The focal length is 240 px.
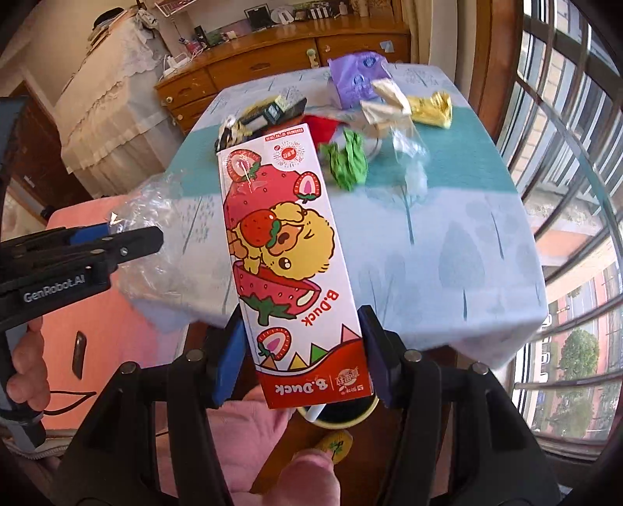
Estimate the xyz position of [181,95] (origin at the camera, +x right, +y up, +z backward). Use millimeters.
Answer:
(-605, 734, -891)

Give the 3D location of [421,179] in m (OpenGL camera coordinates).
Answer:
(0.136, 0.076, -0.248)

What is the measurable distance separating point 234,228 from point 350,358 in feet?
0.250

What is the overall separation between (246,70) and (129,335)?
1.015 meters

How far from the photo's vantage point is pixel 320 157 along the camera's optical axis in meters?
0.330

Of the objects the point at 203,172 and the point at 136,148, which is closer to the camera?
the point at 203,172

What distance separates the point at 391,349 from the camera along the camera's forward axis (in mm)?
79

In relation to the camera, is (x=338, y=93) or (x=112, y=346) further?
(x=112, y=346)

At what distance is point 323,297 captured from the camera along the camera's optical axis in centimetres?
9.6

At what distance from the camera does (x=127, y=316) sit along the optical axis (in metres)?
0.473

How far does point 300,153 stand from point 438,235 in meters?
0.194

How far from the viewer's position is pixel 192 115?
1.009 metres

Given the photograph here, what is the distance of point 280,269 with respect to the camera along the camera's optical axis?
10.0 cm

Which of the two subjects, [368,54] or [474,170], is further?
[368,54]

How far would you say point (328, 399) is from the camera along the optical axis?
0.087 metres

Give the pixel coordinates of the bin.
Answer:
(352, 419)

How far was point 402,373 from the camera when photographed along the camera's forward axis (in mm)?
69

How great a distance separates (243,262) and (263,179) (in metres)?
0.039
